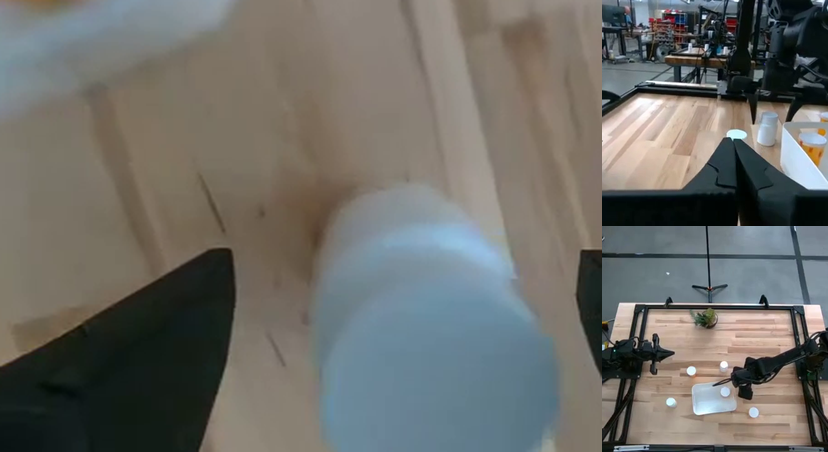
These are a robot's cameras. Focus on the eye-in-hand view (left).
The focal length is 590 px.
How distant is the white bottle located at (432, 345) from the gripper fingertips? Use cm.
Approximately 2.9 centimetres.
